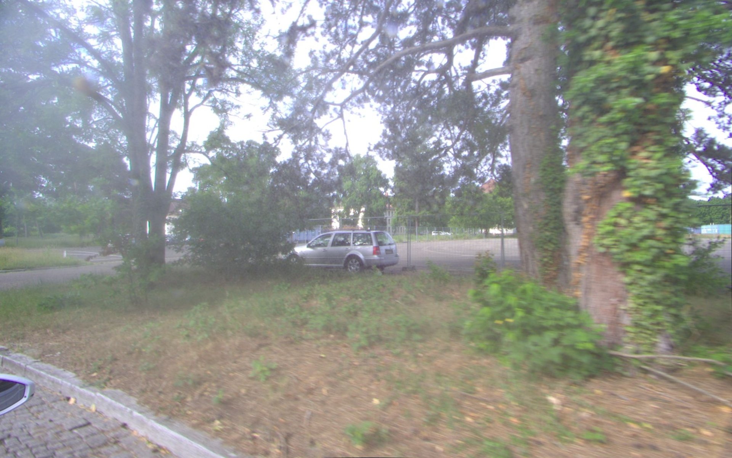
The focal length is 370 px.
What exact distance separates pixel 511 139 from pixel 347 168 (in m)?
5.33

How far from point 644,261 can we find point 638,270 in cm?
12

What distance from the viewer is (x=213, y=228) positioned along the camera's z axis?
9474 mm

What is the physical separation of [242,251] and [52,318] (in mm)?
4668

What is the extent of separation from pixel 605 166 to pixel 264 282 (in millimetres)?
8181

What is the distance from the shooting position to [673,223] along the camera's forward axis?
9.03 ft

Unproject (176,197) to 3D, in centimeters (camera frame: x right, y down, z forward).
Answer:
(-429, -84, 846)

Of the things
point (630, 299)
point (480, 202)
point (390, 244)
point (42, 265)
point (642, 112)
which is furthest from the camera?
point (42, 265)

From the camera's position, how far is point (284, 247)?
1043 centimetres

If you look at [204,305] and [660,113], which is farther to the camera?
[204,305]

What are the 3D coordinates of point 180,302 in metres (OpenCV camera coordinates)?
(-3.61, 1.24, 7.26)

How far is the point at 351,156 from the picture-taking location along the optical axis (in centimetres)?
1007

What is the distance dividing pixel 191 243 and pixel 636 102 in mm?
8999

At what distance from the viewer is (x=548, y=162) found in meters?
5.26

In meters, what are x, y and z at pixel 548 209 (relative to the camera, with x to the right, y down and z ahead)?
(2.49, -0.35, 5.14)

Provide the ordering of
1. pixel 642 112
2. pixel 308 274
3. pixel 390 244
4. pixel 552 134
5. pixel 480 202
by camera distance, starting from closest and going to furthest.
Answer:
pixel 642 112, pixel 552 134, pixel 308 274, pixel 390 244, pixel 480 202

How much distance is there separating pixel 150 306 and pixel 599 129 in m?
7.11

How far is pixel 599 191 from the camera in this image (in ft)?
9.84

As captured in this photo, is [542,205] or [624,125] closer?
[624,125]

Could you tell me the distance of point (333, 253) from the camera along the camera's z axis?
492 inches

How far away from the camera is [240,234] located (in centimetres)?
1079

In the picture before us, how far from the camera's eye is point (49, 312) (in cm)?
615

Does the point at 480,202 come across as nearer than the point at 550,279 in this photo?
No
